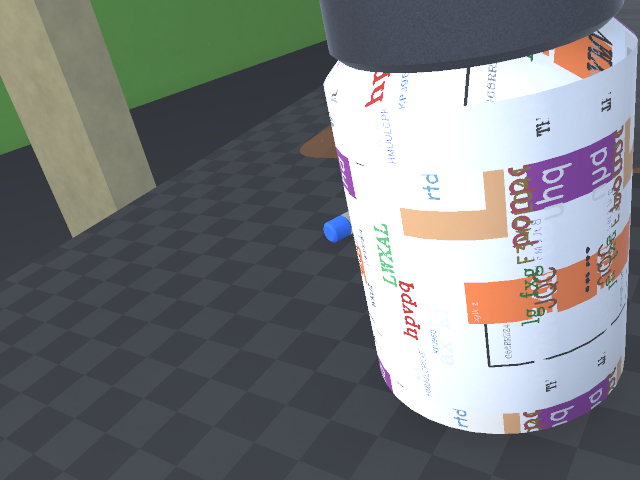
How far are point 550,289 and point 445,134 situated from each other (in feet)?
0.13

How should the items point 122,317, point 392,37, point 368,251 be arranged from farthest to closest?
point 122,317, point 368,251, point 392,37

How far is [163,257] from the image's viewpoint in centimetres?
26.2

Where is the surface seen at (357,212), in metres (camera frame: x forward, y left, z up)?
(0.134, -0.008, 0.006)

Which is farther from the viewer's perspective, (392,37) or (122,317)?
(122,317)

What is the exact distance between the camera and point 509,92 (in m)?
0.10

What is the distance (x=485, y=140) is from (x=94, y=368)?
5.96 inches

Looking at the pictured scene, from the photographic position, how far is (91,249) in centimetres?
28.3

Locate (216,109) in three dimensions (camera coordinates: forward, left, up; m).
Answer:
(2.798, 0.463, 0.584)

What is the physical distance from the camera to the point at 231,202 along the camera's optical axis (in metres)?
0.30

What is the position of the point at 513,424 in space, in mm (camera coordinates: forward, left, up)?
(137, -42, -40)

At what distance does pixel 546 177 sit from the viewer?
0.359ft

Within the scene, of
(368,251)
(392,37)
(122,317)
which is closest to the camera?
(392,37)

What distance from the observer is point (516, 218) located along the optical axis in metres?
0.11

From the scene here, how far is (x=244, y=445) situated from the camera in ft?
0.53

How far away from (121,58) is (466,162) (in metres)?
3.21

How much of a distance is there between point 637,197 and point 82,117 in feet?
4.07

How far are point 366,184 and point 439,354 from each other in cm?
4.0

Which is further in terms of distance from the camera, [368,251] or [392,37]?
[368,251]

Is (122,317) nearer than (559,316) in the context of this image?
No

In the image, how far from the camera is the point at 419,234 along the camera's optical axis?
120mm

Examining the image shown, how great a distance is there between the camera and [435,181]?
0.11 metres

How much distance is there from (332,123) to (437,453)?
0.261 feet
